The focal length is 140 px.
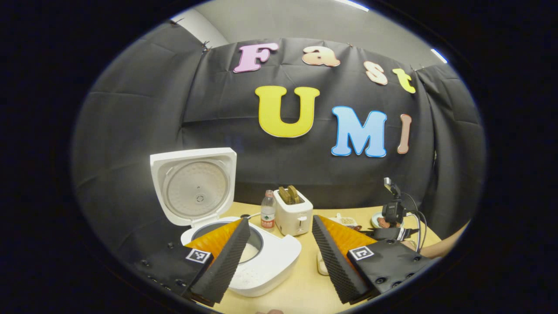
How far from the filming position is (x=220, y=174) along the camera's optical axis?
1.300 feet

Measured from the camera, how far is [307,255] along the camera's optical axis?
0.425 metres

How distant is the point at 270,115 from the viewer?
73.2cm

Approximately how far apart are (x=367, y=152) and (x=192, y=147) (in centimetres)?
111.8

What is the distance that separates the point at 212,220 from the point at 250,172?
1.448ft

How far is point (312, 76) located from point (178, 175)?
864 millimetres

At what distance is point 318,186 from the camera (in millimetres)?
794

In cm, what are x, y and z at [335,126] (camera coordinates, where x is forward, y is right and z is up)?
(72.1, 33.1, 21.6)

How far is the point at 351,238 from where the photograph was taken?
8.4 centimetres

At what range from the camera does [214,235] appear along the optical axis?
0.097 metres

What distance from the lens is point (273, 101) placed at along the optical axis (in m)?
0.714

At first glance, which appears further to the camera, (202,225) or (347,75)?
(347,75)

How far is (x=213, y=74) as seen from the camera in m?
0.709

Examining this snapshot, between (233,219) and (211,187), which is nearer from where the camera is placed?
(211,187)

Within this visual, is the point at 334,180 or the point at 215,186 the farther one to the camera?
the point at 334,180

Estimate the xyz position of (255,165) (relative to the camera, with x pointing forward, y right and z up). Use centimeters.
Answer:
(80.3, -13.1, -3.3)

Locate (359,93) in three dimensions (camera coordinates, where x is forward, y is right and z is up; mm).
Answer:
(657, 509, 471)

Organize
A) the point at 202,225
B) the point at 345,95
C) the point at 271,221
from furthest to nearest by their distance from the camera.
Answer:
the point at 345,95 > the point at 271,221 > the point at 202,225

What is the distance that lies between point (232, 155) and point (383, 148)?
0.869m

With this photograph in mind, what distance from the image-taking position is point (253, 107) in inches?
28.79

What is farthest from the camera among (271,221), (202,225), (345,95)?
(345,95)

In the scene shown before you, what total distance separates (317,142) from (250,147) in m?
0.384

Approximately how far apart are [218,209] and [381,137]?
3.183ft
